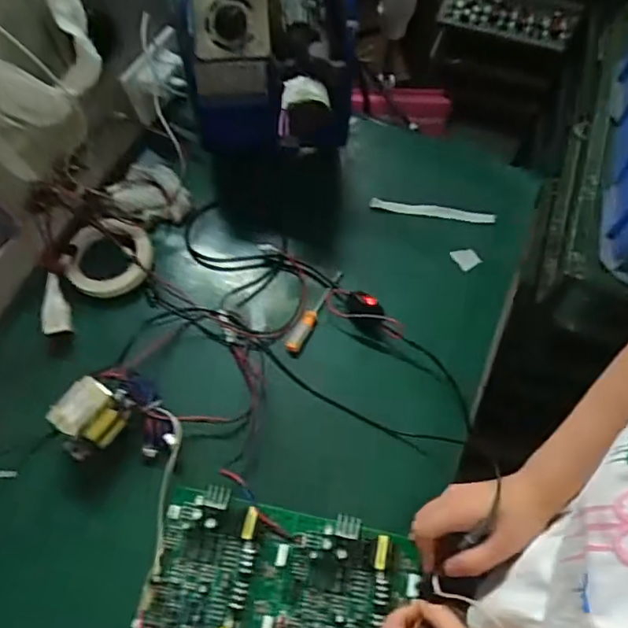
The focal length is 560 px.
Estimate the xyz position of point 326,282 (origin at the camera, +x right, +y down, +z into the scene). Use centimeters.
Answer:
(1.6, -3.9, 67.9)

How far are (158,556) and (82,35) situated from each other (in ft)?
1.69

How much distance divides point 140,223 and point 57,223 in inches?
3.67

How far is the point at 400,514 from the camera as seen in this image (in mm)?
655

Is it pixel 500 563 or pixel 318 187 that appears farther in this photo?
pixel 318 187

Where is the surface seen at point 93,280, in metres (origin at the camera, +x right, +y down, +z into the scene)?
(-0.259, -0.039, 0.654)

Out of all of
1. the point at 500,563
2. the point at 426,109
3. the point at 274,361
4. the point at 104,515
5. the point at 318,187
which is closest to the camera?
the point at 500,563

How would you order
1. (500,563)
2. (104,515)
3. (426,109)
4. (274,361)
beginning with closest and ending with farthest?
1. (500,563)
2. (104,515)
3. (274,361)
4. (426,109)

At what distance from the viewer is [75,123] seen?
1.888ft

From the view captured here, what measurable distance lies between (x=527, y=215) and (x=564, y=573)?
0.52 metres

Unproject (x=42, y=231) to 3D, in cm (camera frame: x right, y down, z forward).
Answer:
(-30.9, -9.4, 63.5)

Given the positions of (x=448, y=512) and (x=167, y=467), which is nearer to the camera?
(x=448, y=512)

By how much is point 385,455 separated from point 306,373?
0.13 m

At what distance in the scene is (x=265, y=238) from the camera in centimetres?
68.5

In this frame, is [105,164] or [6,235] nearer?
[6,235]

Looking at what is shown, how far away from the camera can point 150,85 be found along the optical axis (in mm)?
671

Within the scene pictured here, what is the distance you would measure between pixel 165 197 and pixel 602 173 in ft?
1.87

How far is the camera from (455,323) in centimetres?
73.6

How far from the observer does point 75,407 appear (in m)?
0.55

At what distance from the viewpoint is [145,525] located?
1.855 ft

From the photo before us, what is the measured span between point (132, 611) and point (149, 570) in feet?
0.12

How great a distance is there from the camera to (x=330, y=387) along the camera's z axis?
0.63m

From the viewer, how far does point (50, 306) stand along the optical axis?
2.057 ft
